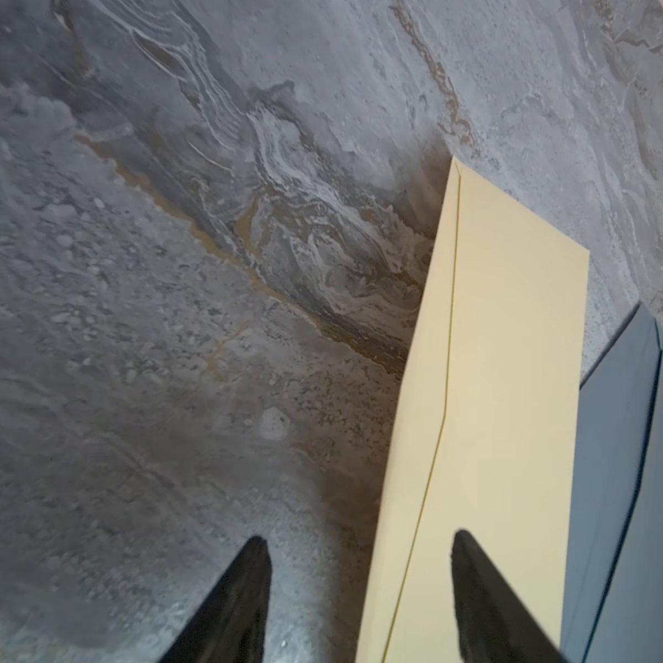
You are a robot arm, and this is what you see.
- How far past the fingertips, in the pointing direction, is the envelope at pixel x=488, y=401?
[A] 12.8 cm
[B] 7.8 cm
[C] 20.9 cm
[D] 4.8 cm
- [B]
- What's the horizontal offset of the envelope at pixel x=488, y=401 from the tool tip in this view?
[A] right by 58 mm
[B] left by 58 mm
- [A]
